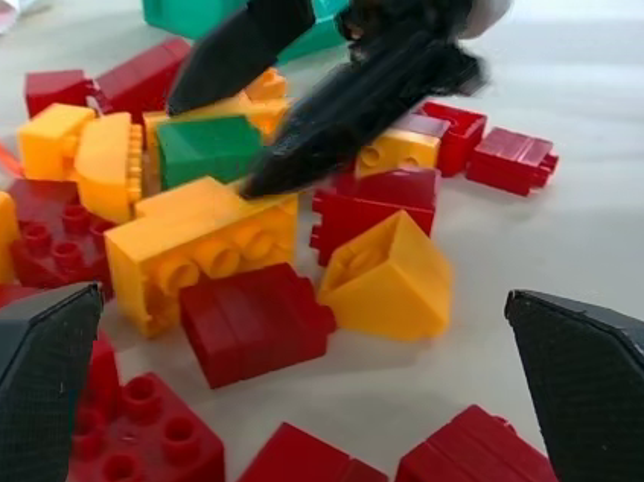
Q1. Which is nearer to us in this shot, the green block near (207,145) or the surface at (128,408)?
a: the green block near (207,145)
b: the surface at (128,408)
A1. b: the surface at (128,408)

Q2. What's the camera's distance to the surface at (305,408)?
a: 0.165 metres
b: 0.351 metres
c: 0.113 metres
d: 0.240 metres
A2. a: 0.165 metres

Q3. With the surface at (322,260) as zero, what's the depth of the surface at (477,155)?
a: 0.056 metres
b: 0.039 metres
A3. a: 0.056 metres

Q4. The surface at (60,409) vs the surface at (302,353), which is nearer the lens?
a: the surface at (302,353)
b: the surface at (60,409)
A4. b: the surface at (60,409)

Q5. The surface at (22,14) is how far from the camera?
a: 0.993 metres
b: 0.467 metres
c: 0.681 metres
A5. b: 0.467 metres

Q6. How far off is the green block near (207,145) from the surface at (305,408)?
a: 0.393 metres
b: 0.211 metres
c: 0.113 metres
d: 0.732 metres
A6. c: 0.113 metres

